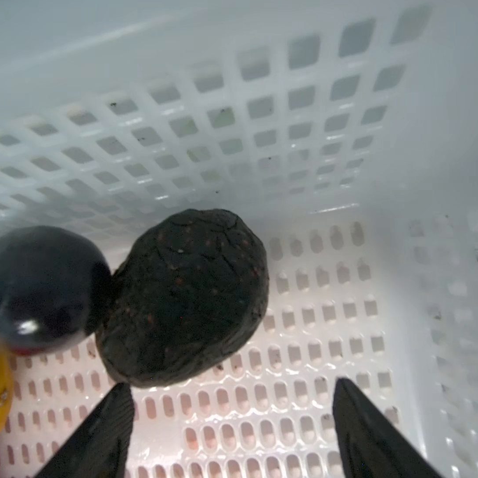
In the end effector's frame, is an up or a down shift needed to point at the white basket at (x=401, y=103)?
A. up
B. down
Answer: A
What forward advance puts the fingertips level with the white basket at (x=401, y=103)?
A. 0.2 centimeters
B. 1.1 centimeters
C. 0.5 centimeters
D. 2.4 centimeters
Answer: D
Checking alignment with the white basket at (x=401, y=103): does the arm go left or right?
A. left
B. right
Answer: B
